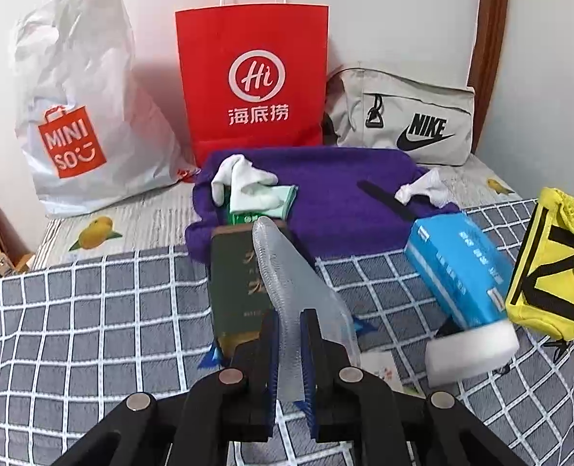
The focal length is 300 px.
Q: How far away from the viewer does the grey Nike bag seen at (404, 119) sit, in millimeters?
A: 484 mm.
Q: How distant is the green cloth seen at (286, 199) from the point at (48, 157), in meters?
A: 0.351 m.
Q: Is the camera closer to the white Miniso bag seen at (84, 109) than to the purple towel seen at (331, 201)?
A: Yes.
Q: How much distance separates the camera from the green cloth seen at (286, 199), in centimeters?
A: 40.2 cm.
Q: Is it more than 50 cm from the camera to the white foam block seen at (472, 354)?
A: No.
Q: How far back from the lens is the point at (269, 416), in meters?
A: 0.069 m.
